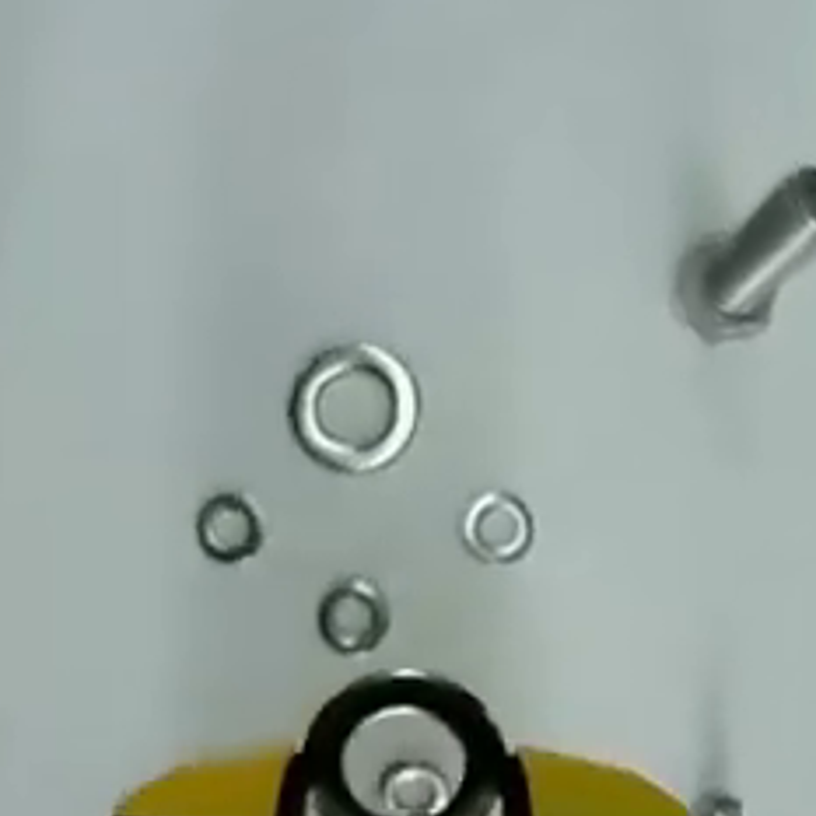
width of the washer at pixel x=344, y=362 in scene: 1.4 inches.
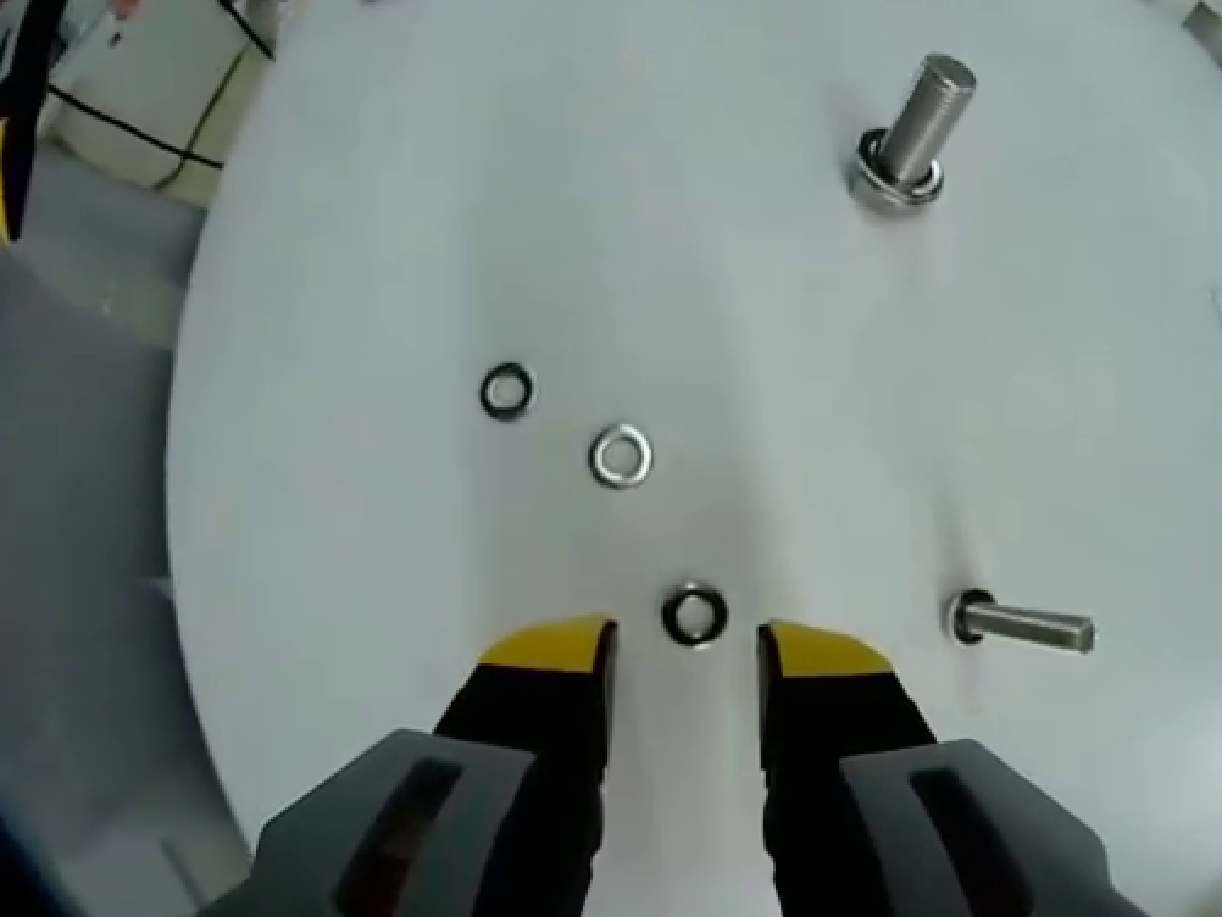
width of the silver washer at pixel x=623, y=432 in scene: 0.7 inches.
